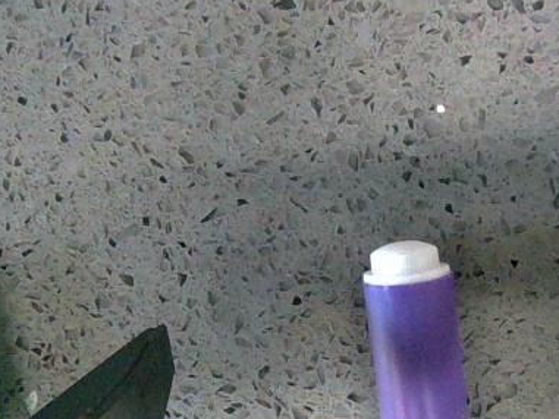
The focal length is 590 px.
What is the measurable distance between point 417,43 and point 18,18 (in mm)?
80

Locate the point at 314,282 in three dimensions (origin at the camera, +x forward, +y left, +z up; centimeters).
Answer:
(11.1, -0.7, -1.4)

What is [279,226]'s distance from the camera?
112 millimetres

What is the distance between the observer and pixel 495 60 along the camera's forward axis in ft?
0.338

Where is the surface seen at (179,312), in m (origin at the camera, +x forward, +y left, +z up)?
(0.117, 0.019, -0.020)

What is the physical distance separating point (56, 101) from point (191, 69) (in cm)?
2.9

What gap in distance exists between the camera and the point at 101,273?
121mm

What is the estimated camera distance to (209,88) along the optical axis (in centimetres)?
11.6

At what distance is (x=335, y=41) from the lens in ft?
0.361

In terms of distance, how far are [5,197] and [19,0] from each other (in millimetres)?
40

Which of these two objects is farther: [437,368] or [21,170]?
[21,170]

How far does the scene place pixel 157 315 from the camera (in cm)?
11.8

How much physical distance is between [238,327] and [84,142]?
1.89 inches

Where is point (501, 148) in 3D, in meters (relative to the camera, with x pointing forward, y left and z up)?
(0.103, -0.040, 0.011)

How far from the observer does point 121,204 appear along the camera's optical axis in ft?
0.393

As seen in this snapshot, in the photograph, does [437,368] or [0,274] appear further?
[0,274]

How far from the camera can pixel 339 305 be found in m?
0.109

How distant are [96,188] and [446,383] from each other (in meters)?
0.077

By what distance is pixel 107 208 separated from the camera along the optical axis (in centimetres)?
12.1

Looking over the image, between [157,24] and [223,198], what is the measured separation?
0.120 feet
